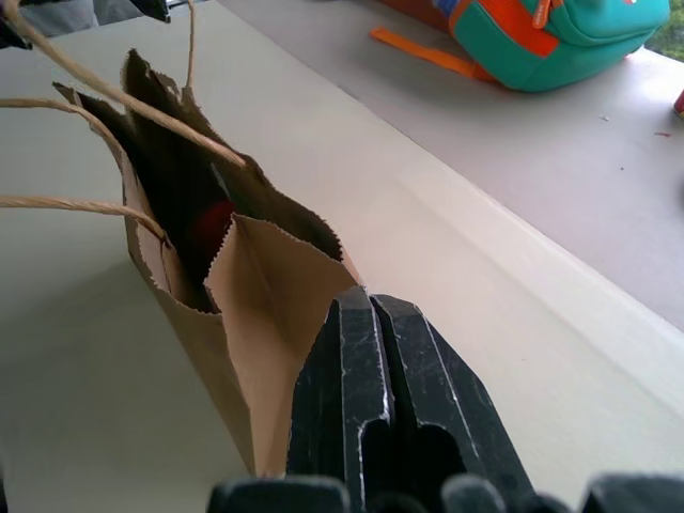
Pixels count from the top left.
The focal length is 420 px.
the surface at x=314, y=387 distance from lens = 6 centimeters
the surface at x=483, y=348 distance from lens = 28 centimeters
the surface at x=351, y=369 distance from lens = 6 centimeters
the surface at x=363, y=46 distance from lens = 55 centimeters
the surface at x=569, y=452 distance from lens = 24 centimeters
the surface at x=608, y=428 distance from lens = 24 centimeters
